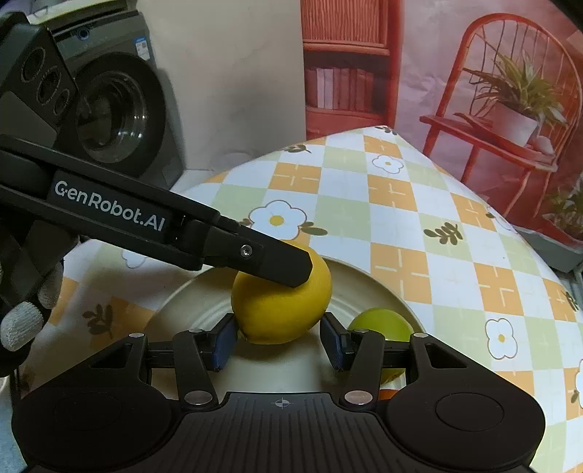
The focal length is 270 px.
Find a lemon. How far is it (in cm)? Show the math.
Location: (272, 312)
Endpoints: (238, 324), (327, 267)
Apparent size = sqrt((327 - 238)^2 + (324 - 267)^2) = 106 px
Actual size: about 5.2 cm
Distance from the camera = focal length * actual size / apparent size = 270 * 5.2 / 106 = 13.2 cm
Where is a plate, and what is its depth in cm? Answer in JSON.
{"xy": [298, 365], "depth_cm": 16.9}
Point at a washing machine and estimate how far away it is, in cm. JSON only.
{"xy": [116, 127], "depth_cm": 83.8}
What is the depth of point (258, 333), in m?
0.126
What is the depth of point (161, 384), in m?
0.138
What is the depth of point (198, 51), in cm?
75.4
